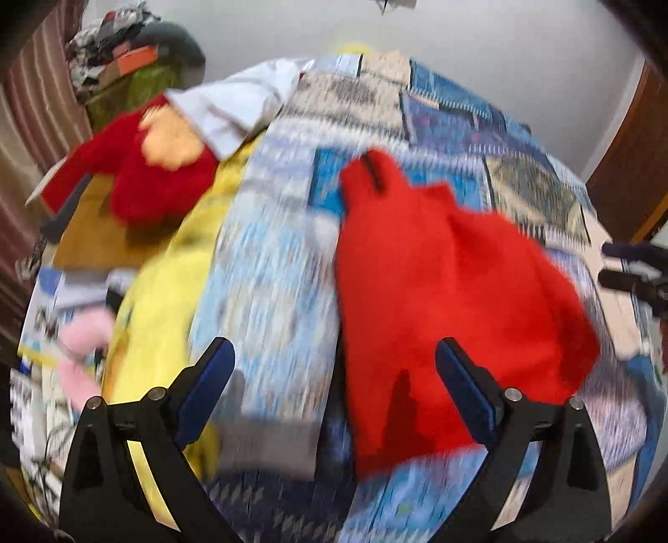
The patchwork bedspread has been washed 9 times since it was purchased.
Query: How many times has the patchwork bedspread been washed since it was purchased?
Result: The patchwork bedspread has been washed 9 times.
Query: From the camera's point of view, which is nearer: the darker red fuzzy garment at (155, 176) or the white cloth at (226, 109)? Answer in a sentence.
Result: The darker red fuzzy garment is closest.
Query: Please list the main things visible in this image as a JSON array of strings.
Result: ["bright red fabric item", "patchwork bedspread", "yellow fabric", "dark red fuzzy item", "white cloth", "pink curved object", "curtain", "brown wooden door", "black gripper fingers"]
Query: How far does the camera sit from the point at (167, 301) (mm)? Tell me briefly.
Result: Roughly 161mm from the viewpoint.
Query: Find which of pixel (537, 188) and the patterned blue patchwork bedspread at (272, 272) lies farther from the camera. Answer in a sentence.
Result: The more distant is pixel (537, 188).
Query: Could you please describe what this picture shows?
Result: The picture shows a bed with a patchwork cover on which fabric items are spread, with other belongings piled to the left and black gripper fingers in the foreground.
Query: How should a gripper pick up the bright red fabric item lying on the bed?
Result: It should pinch a raised fold of the fabric gently and lift slowly, so that the bedding beneath is not caught.
